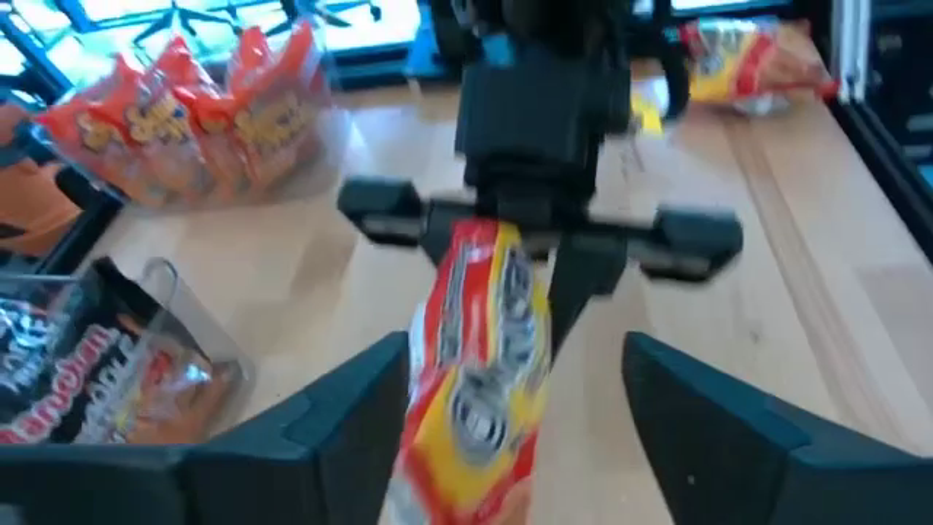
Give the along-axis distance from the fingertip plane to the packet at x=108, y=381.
13.3 centimeters
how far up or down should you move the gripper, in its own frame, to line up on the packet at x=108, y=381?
down 9.8 centimeters
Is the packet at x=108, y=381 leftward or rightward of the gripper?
left
